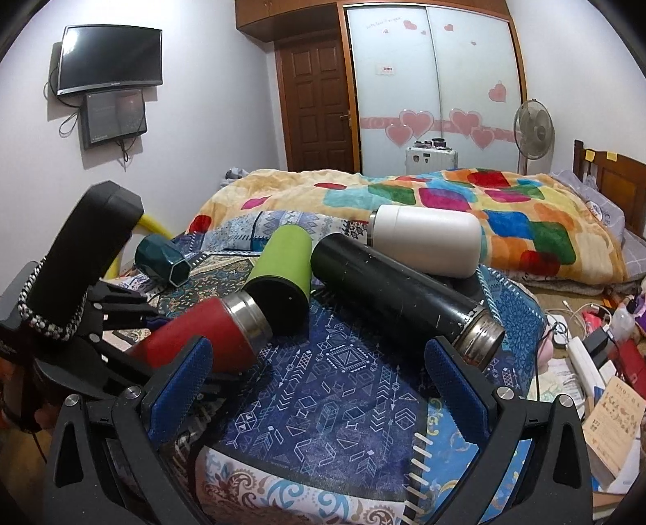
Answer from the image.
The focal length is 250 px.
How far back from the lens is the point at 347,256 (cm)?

Depth: 24.7 cm.

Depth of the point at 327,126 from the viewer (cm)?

Around 250.2 cm.

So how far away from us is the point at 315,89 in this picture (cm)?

Its depth is about 231.5 cm.

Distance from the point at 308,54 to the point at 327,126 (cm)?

I'd say 93.3 cm.

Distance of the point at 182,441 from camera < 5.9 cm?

Nope

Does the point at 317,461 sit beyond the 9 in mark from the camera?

Nope

